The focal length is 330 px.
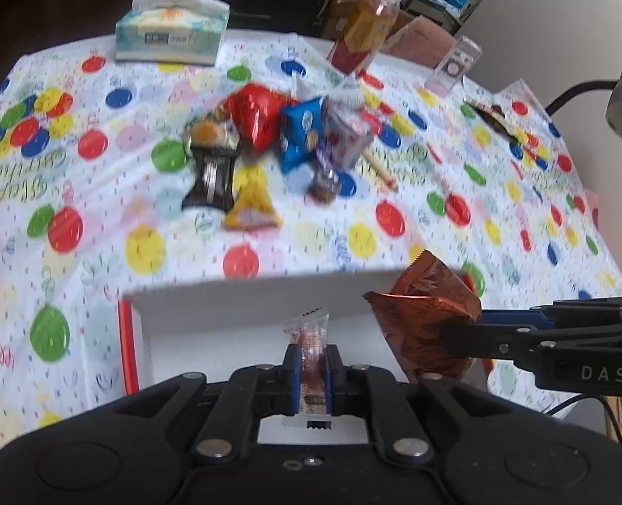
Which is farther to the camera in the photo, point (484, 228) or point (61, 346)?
point (484, 228)

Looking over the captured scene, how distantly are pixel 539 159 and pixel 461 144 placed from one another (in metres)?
0.284

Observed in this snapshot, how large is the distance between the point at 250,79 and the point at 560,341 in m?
0.489

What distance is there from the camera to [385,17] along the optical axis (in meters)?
0.407

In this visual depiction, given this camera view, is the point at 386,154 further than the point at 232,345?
Yes

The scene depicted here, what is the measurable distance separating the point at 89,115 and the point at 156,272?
24.4 cm

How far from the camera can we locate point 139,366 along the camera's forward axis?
17.3 cm

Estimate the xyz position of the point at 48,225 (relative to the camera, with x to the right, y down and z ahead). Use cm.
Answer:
(-26.9, -3.2, 26.2)

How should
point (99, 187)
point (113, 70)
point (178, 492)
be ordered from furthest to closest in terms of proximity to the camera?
point (113, 70) > point (99, 187) > point (178, 492)

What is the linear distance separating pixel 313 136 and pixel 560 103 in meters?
0.697

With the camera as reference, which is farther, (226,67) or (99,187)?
(226,67)

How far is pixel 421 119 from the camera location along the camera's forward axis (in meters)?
0.549

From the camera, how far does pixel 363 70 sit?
50.5 centimetres

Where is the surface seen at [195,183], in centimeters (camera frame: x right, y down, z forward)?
(-11.7, -7.1, 32.2)

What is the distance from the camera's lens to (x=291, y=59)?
49.9 centimetres

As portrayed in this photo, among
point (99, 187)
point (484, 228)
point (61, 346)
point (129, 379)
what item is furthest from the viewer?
point (484, 228)

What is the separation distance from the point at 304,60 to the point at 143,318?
1.587 feet

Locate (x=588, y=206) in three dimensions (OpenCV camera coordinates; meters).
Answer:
(0.700, -0.130, 0.623)

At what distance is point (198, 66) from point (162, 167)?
20.4cm

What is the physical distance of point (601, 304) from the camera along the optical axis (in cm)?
13.9

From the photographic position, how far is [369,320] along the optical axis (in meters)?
0.342

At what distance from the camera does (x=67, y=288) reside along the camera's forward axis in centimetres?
25.1

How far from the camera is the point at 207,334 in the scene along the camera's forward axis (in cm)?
28.1
